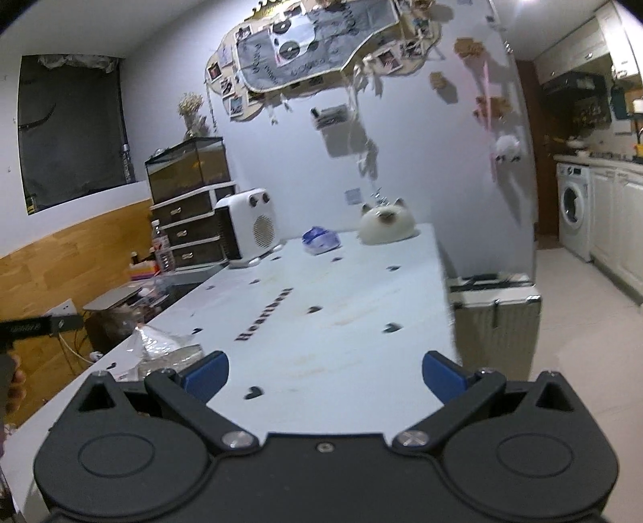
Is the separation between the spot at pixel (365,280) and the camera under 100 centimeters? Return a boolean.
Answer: True
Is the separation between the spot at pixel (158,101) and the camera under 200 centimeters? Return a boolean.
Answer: True
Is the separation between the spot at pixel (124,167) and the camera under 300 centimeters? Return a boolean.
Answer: True
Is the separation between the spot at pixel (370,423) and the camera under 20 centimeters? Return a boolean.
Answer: False
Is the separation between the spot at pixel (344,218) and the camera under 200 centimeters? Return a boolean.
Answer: True
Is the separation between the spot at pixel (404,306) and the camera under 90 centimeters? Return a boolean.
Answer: True
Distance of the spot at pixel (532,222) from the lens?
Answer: 89.0 centimeters
